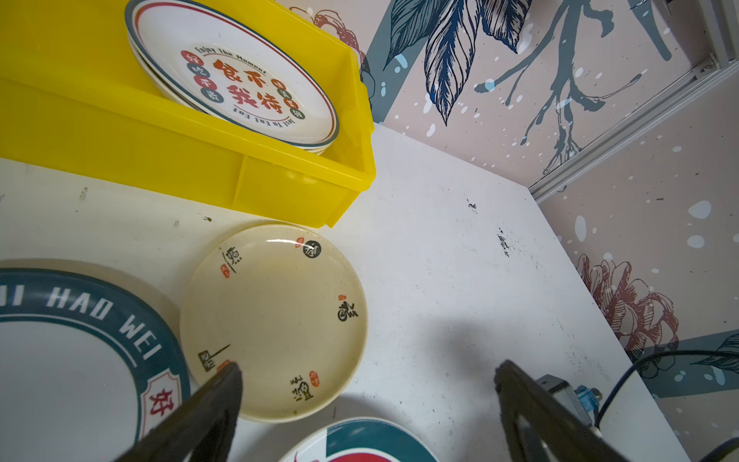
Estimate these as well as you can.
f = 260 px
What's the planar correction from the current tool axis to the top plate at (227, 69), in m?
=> Left 0.146 meters, up 0.102 meters.
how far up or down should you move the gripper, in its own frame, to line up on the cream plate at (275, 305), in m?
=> Down 0.073 meters.
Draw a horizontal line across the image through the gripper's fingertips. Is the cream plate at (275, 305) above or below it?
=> Above.
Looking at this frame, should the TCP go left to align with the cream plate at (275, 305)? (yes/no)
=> Yes.
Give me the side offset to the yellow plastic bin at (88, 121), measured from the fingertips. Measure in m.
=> Left 0.177 meters.
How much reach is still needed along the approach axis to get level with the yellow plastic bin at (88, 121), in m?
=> Roughly 0.117 meters.
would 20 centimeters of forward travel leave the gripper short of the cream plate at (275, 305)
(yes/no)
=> No.
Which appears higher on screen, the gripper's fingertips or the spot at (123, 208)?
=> The spot at (123, 208).
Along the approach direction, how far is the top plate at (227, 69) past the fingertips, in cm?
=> Roughly 25.8 centimeters.
